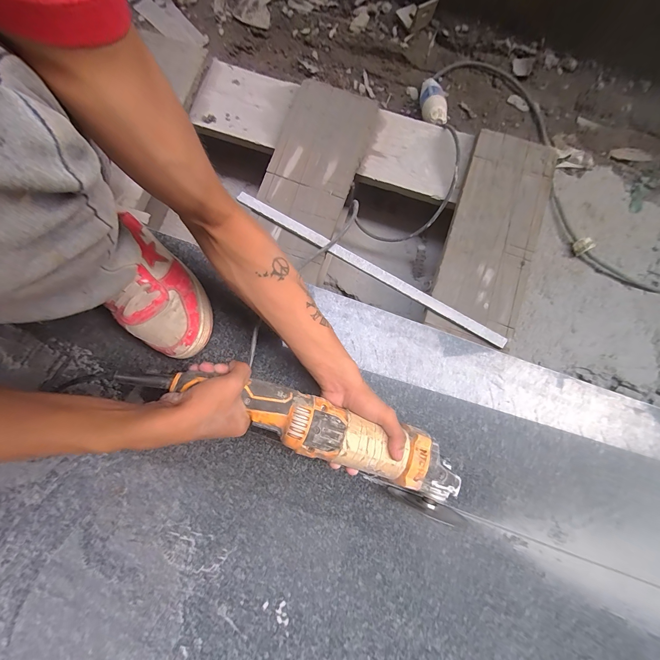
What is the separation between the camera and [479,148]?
0.546 metres

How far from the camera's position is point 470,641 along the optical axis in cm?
40.8

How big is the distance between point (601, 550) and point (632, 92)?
1032 mm

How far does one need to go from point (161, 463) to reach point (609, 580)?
2.107 feet

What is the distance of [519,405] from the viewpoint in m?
0.464

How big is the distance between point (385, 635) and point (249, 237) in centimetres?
53.0

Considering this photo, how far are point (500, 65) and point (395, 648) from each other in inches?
47.68

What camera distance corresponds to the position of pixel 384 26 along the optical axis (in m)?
0.764

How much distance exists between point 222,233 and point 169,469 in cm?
34.0

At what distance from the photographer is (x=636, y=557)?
430 millimetres

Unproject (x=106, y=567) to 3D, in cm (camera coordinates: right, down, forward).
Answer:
(-29.8, 31.8, 41.3)

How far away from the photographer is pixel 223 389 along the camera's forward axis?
0.310 m

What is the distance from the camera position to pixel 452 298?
51.0 centimetres

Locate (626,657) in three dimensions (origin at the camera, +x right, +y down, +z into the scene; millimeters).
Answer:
(391, 432, 409)

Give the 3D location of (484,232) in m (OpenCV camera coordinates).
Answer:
(0.260, -0.164, 0.520)

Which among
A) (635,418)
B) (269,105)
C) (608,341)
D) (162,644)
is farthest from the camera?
(608,341)

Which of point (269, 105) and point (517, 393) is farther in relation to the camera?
point (269, 105)

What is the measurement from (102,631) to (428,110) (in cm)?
100.2

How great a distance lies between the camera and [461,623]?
410 mm

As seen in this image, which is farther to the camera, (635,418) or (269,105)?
(269,105)

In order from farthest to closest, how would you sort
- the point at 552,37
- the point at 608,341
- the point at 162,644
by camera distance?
the point at 552,37 > the point at 608,341 > the point at 162,644

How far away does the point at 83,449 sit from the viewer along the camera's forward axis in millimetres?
250
